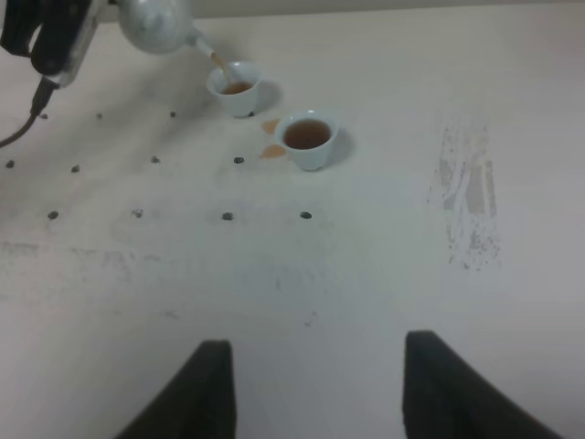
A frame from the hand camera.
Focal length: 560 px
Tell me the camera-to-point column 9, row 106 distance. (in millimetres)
666
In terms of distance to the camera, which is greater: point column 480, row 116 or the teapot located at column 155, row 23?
point column 480, row 116
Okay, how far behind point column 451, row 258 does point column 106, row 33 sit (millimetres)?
311
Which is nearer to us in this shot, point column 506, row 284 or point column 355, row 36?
point column 506, row 284
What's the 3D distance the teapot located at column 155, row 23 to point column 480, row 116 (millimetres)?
317
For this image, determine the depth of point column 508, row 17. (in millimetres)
664
